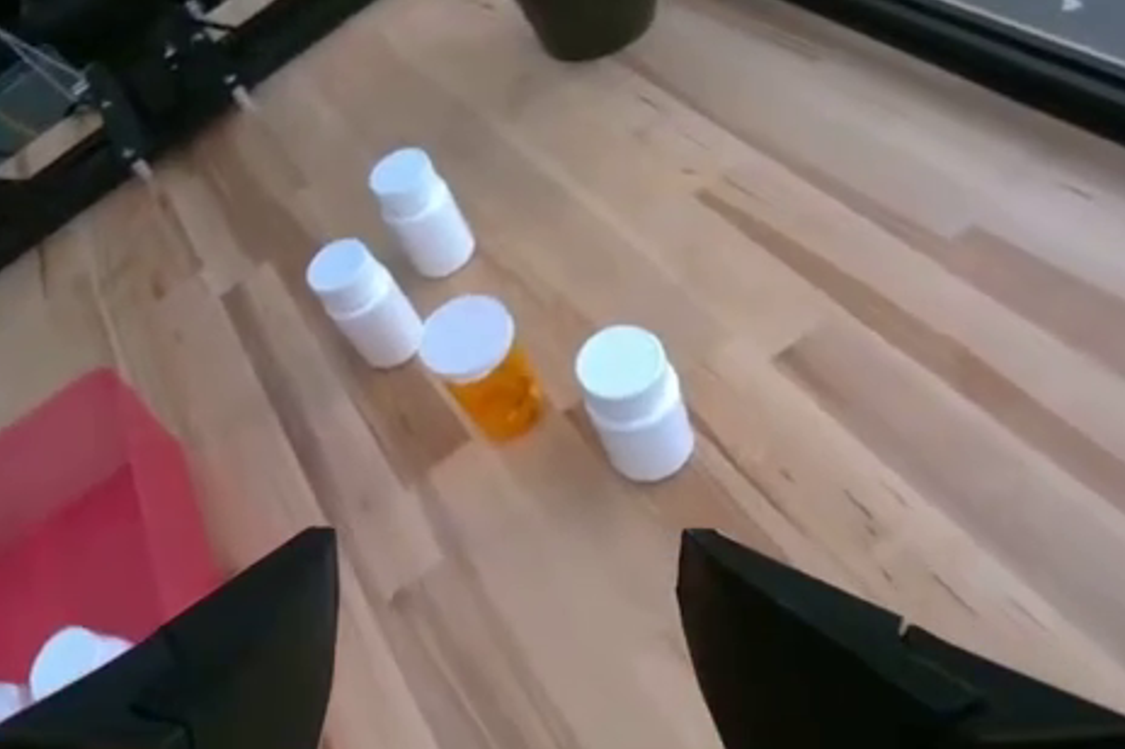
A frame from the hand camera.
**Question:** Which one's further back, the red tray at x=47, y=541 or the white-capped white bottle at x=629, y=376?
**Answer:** The red tray.

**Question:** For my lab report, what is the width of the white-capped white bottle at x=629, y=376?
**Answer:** 3.8 cm.

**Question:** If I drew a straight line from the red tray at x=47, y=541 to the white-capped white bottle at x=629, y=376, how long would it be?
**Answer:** 38.2 cm.

